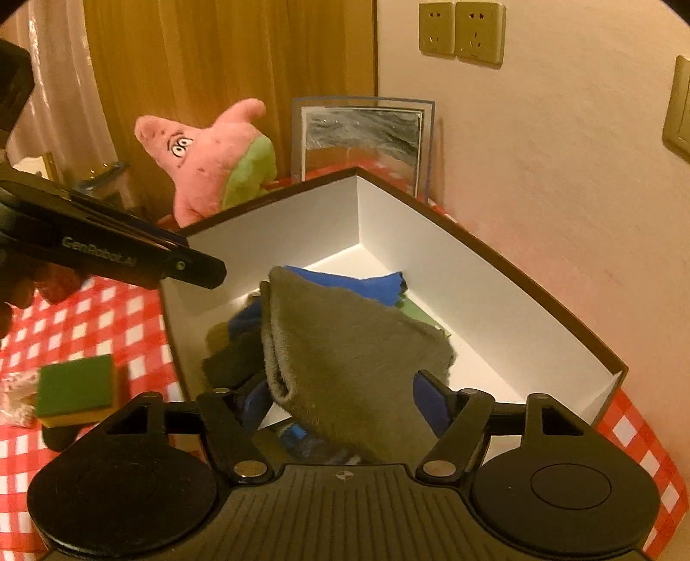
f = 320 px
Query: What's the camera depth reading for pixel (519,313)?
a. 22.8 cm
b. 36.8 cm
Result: a
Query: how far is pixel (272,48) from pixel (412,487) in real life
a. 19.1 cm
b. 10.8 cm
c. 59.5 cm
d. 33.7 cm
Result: c
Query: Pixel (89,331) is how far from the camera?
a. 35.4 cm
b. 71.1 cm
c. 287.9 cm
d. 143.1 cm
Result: a
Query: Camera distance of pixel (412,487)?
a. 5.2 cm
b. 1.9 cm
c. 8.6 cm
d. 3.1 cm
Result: a
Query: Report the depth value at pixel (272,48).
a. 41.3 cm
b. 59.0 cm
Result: a
